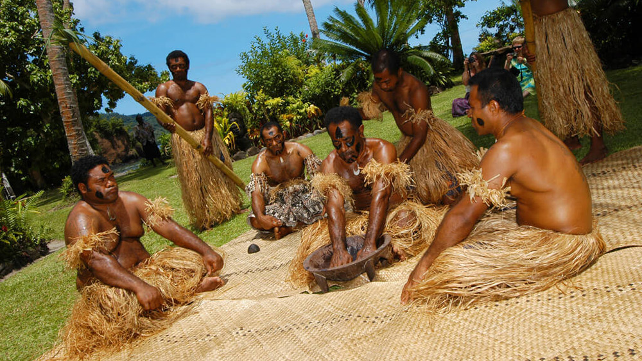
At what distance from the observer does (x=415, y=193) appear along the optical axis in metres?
3.59

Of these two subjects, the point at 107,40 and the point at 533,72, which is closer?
the point at 533,72

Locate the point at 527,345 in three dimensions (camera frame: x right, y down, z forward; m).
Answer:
(0.75, 0.60, 1.56)

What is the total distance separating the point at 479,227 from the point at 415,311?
27.2 inches

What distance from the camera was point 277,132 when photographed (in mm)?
4004

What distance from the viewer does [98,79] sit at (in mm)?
13094

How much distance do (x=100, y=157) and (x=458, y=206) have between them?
2302 mm

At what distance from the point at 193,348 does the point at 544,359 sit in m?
1.66

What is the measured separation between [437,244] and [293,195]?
227 cm

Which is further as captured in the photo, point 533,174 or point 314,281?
point 314,281

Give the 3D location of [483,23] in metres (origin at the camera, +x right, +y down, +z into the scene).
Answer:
(5.85, -5.65, 15.48)

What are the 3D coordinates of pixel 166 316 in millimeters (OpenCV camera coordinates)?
(-973, 858, 2715)

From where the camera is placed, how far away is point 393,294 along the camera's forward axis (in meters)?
2.21

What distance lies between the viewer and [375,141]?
10.5 ft

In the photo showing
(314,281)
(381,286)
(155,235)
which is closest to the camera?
(381,286)

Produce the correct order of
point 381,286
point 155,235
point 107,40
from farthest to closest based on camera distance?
point 107,40
point 155,235
point 381,286

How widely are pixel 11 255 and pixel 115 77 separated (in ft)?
10.0

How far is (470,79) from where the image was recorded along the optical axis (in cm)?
217

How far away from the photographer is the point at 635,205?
8.59ft

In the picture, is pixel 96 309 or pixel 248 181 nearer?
pixel 96 309

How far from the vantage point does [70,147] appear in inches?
295

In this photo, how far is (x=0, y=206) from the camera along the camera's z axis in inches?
215

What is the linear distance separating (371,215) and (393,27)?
1123 cm
